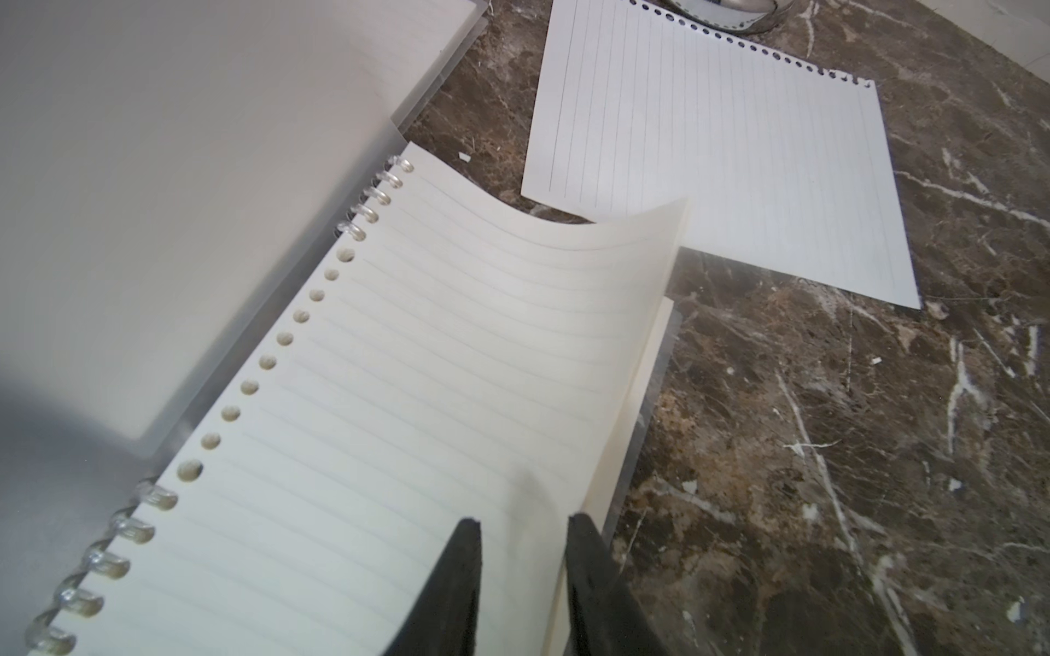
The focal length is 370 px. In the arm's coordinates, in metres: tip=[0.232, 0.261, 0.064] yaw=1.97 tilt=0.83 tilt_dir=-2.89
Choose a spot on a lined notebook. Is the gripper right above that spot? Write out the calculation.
Lined notebook: pixel (676, 110)
Going straight down, the gripper lands at: (504, 515)
Error right in the picture ≈ 0.102 m
Error up in the picture ≈ 0.214 m
Picture right, in the arm's axes = (cos(yaw), sin(yaw)) = (cos(1.97), sin(1.97)) = (-0.389, 0.921)
Picture up, in the arm's axes = (-sin(yaw), cos(yaw)) = (-0.921, -0.389)
Move = error right * picture right + error up * picture up = 0.102 * (-0.389, 0.921) + 0.214 * (-0.921, -0.389) = (-0.237, 0.011) m
Target = tip + move = (0.232, 0.261) + (-0.237, 0.011) = (-0.005, 0.272) m
Length of the move = sqrt((-0.237)^2 + 0.011^2) = 0.237 m
Lined up (within 0.02 m)? 0.237 >= 0.02, so no
